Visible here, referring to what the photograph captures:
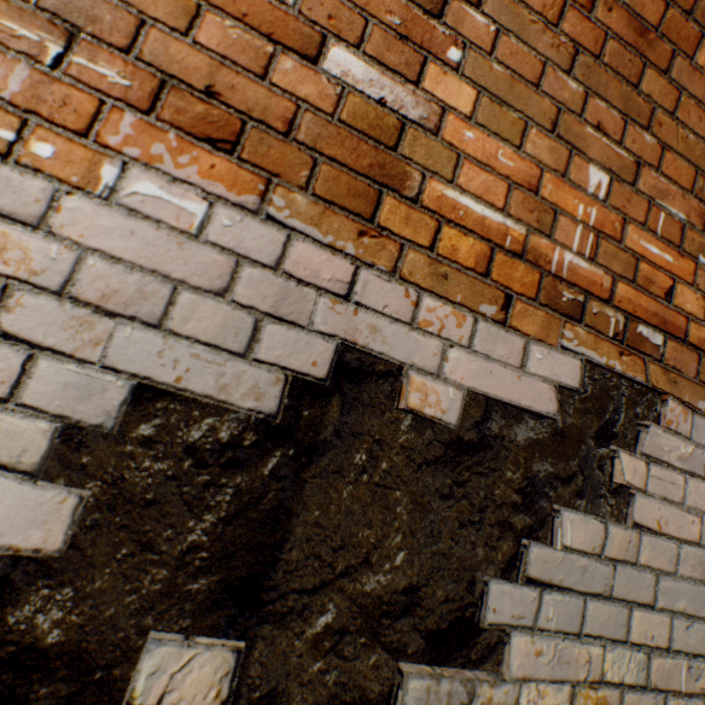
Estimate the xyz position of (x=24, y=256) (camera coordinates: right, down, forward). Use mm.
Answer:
(-537, -158, 644)

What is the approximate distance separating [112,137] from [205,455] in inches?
23.6

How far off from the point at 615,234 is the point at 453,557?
0.97 metres

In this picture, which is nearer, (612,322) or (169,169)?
(169,169)

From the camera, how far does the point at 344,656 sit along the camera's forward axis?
2.38 ft

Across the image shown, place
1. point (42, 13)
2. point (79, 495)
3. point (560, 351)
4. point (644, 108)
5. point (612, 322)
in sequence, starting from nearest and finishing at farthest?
point (79, 495)
point (42, 13)
point (560, 351)
point (612, 322)
point (644, 108)

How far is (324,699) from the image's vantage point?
2.31 feet

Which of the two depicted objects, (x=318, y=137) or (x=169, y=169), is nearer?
(x=169, y=169)

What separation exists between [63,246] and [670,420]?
1.48 meters

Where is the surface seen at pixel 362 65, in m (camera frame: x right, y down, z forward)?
(0.02, -0.65, 0.88)

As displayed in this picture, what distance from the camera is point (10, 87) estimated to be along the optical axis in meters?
0.66

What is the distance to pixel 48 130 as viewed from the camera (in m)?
0.68

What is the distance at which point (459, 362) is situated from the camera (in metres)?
0.87

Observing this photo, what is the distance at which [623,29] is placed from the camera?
109cm

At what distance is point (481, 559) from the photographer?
843 millimetres

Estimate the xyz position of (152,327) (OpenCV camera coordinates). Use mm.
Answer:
(-354, -44, 692)

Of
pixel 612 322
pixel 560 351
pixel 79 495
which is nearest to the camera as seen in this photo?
pixel 79 495

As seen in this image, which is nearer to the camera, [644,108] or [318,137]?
[318,137]

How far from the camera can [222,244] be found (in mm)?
747

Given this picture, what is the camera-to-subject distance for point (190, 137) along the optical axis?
0.75 m

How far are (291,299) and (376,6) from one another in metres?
0.72

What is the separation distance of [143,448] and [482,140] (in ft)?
3.35

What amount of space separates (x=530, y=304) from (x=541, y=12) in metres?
0.79
